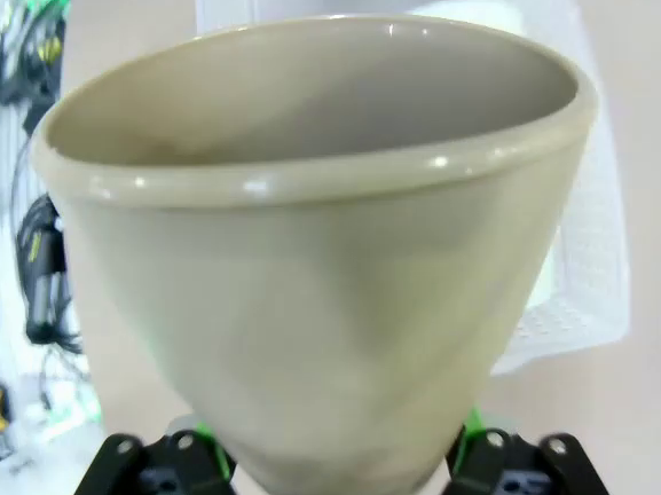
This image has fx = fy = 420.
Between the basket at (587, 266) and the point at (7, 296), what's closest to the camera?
the basket at (587, 266)
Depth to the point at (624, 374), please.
0.243 metres
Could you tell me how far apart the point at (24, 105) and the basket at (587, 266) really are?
0.763 metres
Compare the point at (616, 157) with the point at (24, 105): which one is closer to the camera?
the point at (616, 157)
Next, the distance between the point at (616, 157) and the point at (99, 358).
0.456 metres
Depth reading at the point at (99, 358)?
0.339 metres
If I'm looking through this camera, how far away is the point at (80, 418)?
0.501 metres
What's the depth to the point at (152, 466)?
0.085 metres
